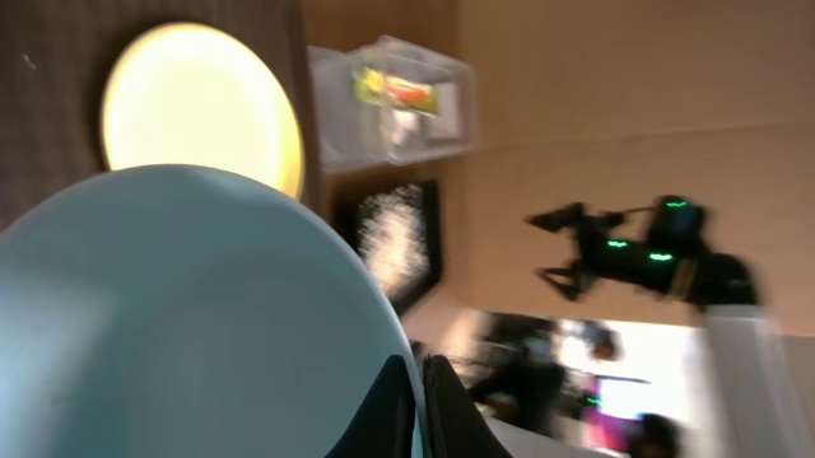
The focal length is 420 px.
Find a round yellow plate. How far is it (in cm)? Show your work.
Position in the image: (196, 108)
Edge pixels: (106, 89), (295, 118)
Size in the image = √((295 - 106)² + (118 - 89)²) = 191 px
Physical size ≈ 16.6 cm
Depth = focal length · physical size / size in the image = 420 · 16.6 / 191 = 36.5 cm
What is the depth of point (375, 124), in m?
0.58
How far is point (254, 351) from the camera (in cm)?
12.7
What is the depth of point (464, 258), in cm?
98.8
